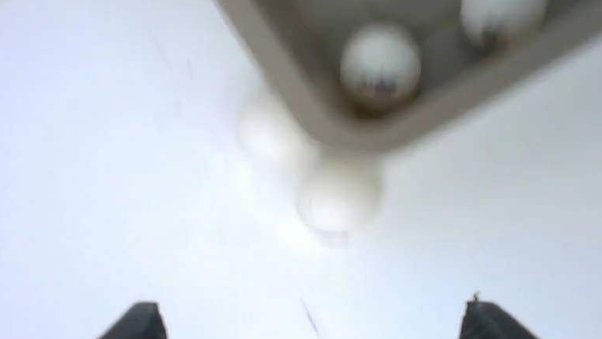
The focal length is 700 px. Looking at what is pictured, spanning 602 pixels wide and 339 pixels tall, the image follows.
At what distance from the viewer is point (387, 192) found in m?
0.365

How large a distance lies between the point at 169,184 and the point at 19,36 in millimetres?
134

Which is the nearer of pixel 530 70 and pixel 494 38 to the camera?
pixel 530 70

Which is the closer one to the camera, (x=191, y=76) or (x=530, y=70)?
(x=530, y=70)

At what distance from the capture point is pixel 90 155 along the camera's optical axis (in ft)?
1.307

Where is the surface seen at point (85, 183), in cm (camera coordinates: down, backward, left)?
(0.8, -39.6, 12.1)

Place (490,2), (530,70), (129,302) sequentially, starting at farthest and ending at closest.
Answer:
(129,302) > (490,2) > (530,70)

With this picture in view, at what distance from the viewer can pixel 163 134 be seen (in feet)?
1.292

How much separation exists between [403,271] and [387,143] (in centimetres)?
10.4

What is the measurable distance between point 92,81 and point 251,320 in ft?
0.545

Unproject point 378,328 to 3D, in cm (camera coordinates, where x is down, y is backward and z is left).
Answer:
(8.0, -35.3, -3.9)

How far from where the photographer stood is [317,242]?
367mm

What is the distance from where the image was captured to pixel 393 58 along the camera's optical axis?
338mm

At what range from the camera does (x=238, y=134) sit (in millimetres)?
386

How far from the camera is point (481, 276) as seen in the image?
34.9cm

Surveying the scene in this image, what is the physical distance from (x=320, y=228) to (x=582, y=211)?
0.129m

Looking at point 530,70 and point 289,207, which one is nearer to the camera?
point 530,70

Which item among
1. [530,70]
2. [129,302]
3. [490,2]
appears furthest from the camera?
[129,302]

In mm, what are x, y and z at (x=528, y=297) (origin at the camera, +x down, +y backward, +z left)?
(62, -344, -110)

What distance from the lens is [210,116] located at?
391 mm

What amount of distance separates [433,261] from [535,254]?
0.049 m

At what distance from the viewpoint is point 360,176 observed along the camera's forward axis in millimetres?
335

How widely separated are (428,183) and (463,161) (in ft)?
0.068
